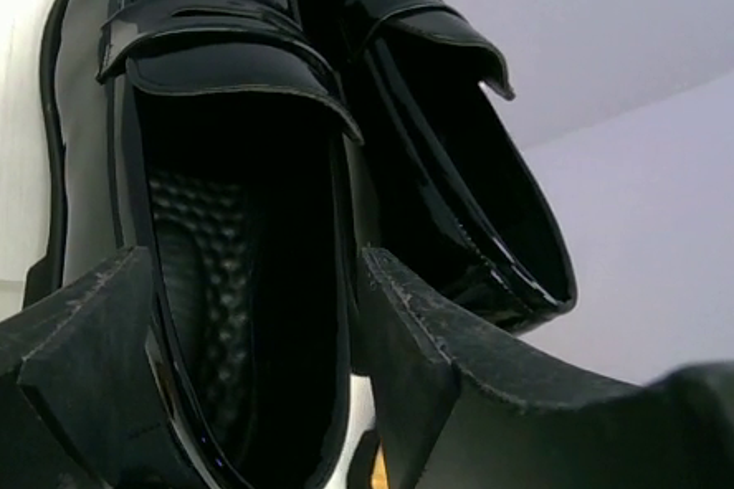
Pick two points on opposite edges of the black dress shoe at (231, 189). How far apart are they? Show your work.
True span ≈ 10.1 cm
Endpoints: (52, 183), (348, 193)
Apparent span = √((348 − 52)² + (193 − 183)²) = 296 px
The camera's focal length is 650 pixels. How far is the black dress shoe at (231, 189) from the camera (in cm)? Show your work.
Depth = focal length × true span ÷ apparent span = 650 × 10.1 ÷ 296 = 22.2 cm
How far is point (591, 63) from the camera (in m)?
0.69
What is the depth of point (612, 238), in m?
0.77
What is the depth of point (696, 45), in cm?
66.2
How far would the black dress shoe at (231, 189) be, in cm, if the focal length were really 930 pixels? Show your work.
Depth = focal length × true span ÷ apparent span = 930 × 10.1 ÷ 296 = 31.7 cm
